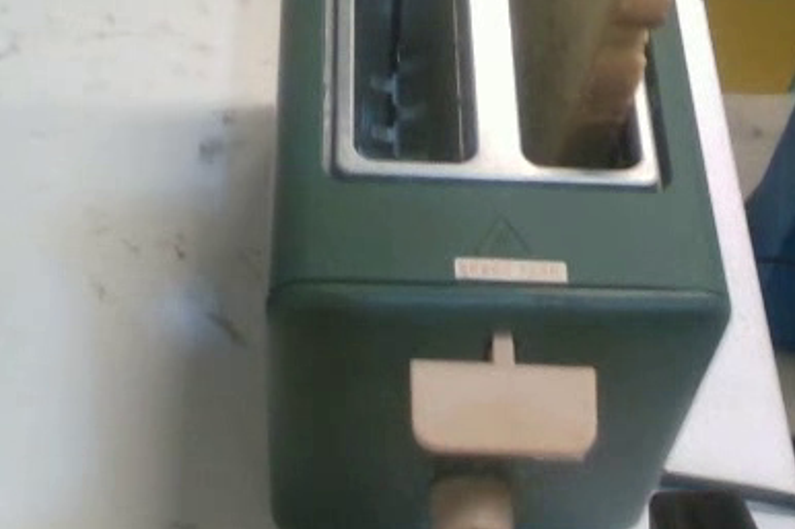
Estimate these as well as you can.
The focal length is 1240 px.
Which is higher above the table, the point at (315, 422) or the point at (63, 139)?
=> point at (315, 422)
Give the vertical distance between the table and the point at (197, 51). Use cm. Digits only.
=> 0.0
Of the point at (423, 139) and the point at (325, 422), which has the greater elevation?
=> point at (325, 422)
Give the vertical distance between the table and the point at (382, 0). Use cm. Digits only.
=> 10.0
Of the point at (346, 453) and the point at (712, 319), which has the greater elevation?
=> point at (712, 319)
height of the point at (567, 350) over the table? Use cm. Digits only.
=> 13.6
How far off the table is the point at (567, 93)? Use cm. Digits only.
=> 14.9
